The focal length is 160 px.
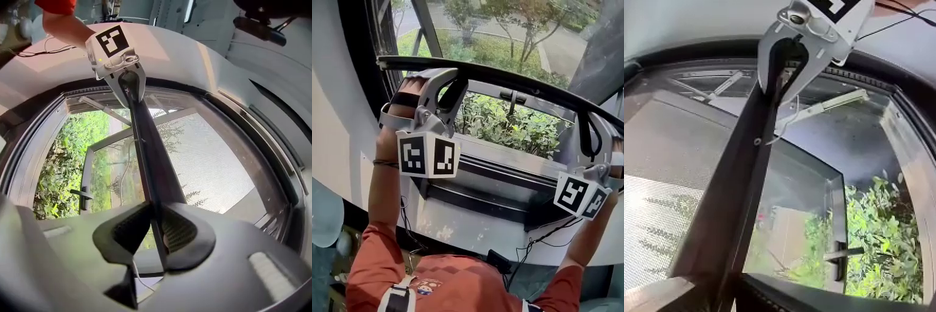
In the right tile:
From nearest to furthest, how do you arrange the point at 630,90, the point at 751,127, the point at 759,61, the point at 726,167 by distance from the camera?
1. the point at 726,167
2. the point at 751,127
3. the point at 759,61
4. the point at 630,90

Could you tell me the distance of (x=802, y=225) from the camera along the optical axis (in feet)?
1.54

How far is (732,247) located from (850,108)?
537 mm

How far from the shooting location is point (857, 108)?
51.1 cm

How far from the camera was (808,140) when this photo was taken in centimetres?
66.6

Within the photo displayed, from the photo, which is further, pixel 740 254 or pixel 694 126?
pixel 694 126

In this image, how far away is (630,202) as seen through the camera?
0.760ft

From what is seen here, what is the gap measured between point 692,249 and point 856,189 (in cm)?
85.3

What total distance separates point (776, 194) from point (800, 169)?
0.568 feet

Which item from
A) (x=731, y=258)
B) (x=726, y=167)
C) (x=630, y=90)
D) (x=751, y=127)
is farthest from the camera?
(x=630, y=90)

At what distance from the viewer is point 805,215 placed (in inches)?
19.83

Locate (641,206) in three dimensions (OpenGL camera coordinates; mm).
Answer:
(-289, -98, -241)

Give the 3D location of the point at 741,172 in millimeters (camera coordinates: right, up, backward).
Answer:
(-31, -13, -129)

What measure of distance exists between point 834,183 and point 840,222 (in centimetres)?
16.9

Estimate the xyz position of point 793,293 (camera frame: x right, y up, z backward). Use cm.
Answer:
(1.2, -6.5, -6.3)

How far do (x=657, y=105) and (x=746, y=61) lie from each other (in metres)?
0.33

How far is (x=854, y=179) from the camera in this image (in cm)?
80.0

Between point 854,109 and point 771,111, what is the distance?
40.1 cm

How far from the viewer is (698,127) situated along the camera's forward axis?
47.6cm

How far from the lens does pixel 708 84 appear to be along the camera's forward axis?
46.0 cm

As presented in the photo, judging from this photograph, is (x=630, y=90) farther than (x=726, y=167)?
Yes

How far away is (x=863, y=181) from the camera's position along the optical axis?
2.614 feet

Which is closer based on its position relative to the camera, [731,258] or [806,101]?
[731,258]
